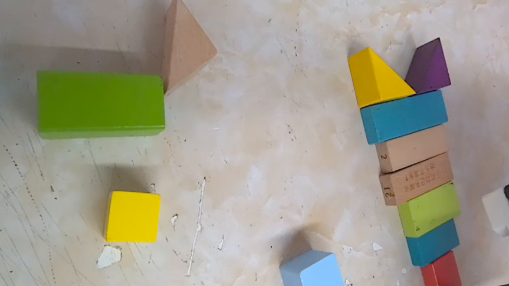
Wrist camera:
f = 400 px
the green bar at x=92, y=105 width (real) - 3.2 cm
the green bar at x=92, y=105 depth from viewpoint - 20.6 cm
